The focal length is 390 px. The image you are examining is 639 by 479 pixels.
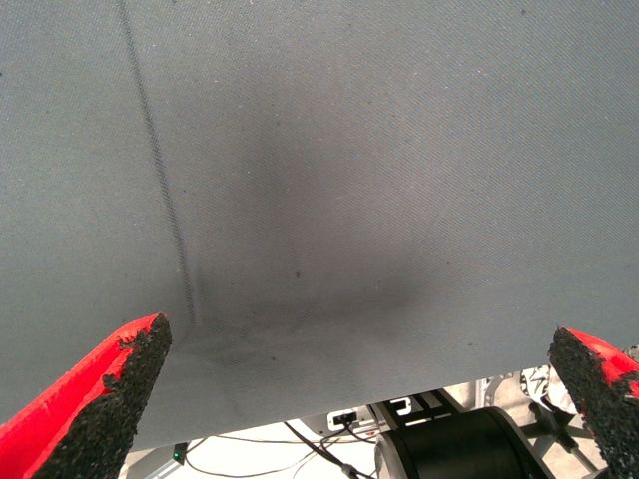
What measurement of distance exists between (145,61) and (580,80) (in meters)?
0.181

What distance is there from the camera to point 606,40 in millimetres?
167

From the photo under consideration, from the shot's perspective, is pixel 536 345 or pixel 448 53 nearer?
pixel 448 53

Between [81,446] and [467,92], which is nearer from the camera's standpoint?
[81,446]

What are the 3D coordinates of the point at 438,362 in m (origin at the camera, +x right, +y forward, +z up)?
(0.061, 0.209, -0.065)

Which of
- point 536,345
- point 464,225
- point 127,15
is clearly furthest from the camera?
point 536,345

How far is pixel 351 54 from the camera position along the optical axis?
0.488 ft

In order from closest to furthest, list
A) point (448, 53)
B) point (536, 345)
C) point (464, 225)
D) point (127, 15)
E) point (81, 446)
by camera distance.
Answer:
point (81, 446) < point (127, 15) < point (448, 53) < point (464, 225) < point (536, 345)

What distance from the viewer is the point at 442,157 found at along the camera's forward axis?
17.1 centimetres

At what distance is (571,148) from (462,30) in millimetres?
78

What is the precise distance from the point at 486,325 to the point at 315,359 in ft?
0.308

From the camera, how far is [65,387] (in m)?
0.068

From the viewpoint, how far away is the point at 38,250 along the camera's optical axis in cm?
15.0

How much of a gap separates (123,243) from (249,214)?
5.1 centimetres

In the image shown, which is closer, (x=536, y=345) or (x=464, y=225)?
(x=464, y=225)

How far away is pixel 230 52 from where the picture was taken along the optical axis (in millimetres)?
140

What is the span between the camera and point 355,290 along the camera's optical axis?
0.184 m

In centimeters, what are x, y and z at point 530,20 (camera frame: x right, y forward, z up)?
(8.4, 15.8, 9.2)

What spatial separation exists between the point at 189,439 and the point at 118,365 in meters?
0.142

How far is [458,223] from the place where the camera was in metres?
0.183

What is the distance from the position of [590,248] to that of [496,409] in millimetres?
394

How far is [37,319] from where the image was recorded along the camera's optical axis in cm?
15.8

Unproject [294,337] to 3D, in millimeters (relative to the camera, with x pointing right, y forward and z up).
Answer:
(-15, 186, -45)
